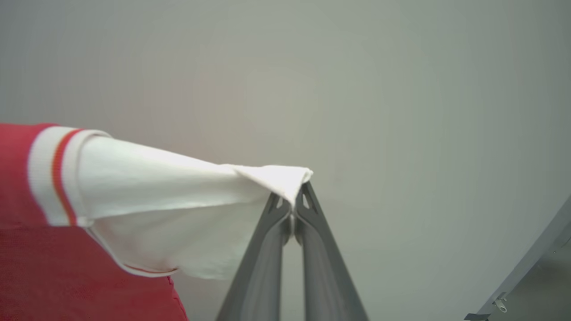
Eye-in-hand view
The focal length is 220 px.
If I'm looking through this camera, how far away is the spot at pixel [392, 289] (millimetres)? The depth is 340mm.
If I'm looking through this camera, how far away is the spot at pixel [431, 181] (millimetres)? The depth is 257mm.
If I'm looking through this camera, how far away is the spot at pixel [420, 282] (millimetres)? The depth is 330mm.
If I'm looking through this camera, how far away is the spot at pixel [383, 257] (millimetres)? The depth is 313mm.
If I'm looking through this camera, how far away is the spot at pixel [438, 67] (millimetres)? The depth is 209mm.
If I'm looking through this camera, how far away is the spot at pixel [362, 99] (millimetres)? The depth is 226mm.
